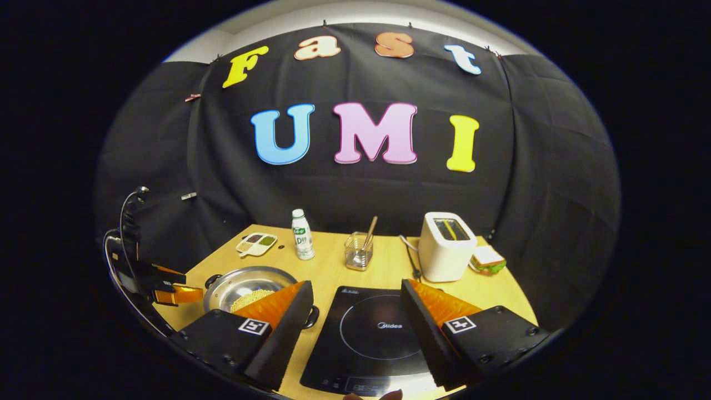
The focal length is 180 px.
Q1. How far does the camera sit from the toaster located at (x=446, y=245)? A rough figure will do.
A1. The estimated depth of the toaster located at (x=446, y=245) from the camera is 41 cm.

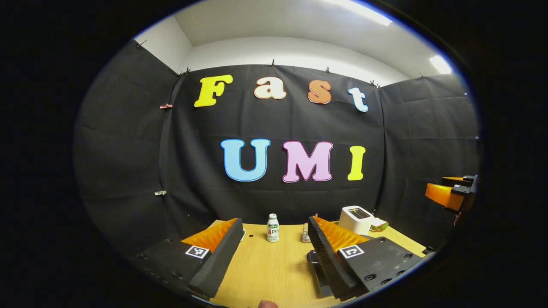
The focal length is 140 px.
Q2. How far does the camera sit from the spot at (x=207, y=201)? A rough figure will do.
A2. The estimated depth of the spot at (x=207, y=201) from the camera is 88 cm.

